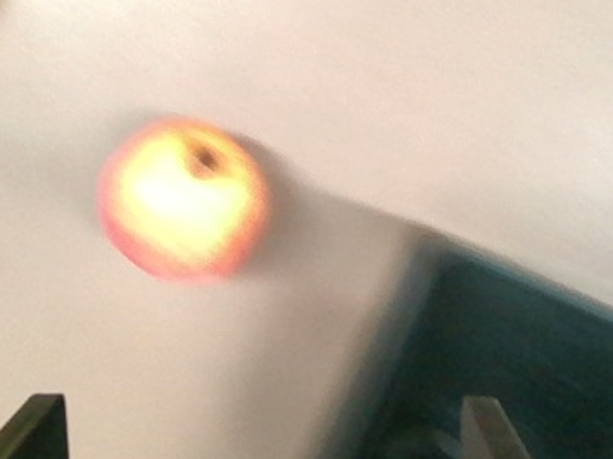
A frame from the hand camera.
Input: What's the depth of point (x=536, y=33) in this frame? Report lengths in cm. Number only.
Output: 34.6
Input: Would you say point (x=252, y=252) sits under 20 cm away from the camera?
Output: No
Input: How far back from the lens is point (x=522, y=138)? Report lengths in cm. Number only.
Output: 35.6
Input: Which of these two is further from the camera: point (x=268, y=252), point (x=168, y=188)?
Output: point (x=268, y=252)
